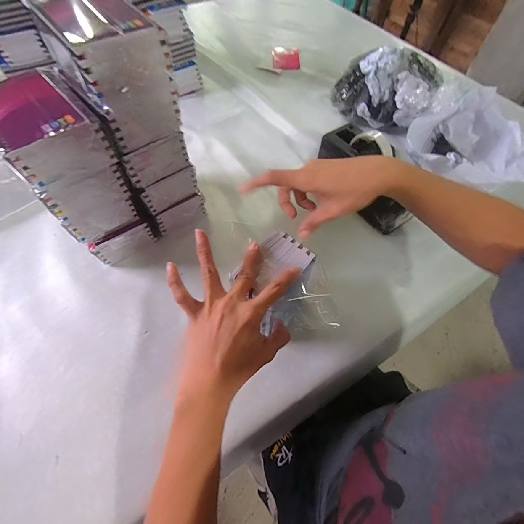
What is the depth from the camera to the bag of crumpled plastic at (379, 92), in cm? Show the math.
Edge pixels: (414, 51), (357, 125)
Physical size parallel to the image plane ≈ 20.7 cm
Size in the image = √((414 − 357)² + (125 − 51)²) = 93 px
Focal length ≈ 270 px
Distance from the camera = focal length × physical size ÷ size in the image = 270 × 20.7 ÷ 93 = 60.1 cm
